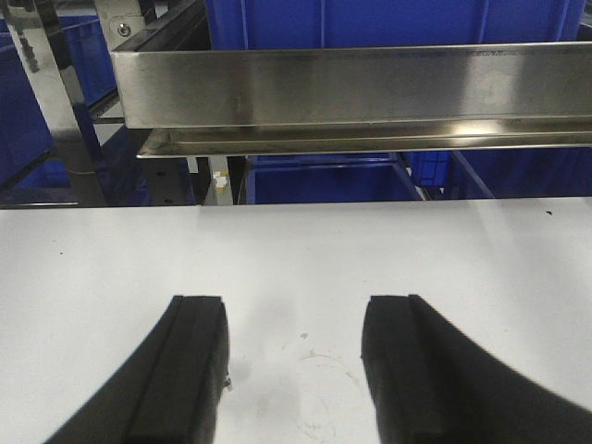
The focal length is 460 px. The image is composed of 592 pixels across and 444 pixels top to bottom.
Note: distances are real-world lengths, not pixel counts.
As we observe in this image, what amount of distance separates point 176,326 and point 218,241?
0.371m

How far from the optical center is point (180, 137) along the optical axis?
0.472 meters

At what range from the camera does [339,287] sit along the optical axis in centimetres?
41.0

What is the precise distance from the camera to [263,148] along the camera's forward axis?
0.476 m

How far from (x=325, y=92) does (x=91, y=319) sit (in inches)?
11.09

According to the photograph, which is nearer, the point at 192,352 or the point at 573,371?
the point at 192,352

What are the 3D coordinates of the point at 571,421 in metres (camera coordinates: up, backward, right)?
(-0.031, -0.066, 0.039)

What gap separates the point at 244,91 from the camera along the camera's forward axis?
40.6 cm

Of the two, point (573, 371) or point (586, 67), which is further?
point (586, 67)

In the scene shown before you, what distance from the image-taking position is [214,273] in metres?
0.430

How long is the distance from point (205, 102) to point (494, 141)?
29.3cm

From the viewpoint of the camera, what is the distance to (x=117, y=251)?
1.484ft

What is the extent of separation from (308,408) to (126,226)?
27.0cm

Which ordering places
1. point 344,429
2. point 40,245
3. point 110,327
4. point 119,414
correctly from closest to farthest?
point 119,414 < point 344,429 < point 110,327 < point 40,245

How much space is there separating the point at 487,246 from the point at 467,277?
54 millimetres

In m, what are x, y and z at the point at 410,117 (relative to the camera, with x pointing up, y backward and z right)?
(0.083, -0.419, 0.106)

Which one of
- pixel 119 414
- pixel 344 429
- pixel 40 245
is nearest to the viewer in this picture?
pixel 119 414

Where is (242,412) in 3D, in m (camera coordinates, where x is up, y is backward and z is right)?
(-0.153, -0.343, -0.039)

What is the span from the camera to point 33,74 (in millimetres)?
498

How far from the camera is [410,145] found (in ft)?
1.560

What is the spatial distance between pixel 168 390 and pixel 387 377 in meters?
0.041

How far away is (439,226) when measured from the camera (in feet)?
1.575

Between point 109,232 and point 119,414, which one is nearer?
point 119,414
